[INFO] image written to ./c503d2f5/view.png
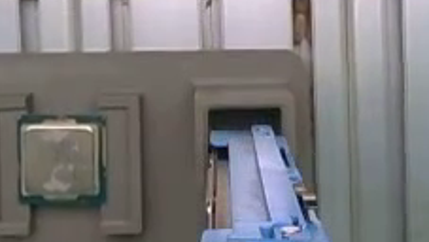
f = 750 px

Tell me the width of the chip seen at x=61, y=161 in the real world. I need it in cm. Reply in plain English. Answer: The physical width of the chip seen at x=61, y=161 comes out to 3.6 cm.
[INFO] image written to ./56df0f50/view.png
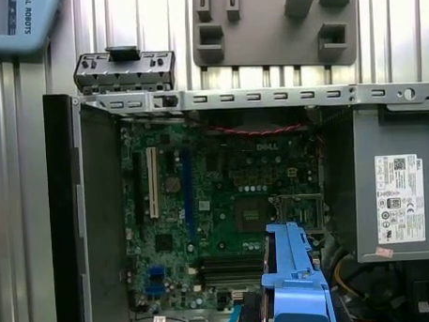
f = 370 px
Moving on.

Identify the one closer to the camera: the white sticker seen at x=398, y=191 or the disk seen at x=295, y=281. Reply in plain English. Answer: From the camera's viewpoint, the closer of the white sticker seen at x=398, y=191 and the disk seen at x=295, y=281 is the disk.
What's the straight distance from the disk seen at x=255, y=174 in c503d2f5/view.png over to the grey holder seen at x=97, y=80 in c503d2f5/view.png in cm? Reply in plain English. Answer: In the real scene, the disk seen at x=255, y=174 in c503d2f5/view.png and the grey holder seen at x=97, y=80 in c503d2f5/view.png are separated by 13.1 cm, point to point.
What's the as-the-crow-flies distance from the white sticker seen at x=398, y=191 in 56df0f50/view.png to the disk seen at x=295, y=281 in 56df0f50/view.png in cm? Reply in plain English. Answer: The segment joining the white sticker seen at x=398, y=191 in 56df0f50/view.png and the disk seen at x=295, y=281 in 56df0f50/view.png has a length of 21.8 cm.
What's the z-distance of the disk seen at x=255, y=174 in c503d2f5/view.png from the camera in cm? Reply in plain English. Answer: The camera sees the disk seen at x=255, y=174 in c503d2f5/view.png at a depth of 20.3 cm.
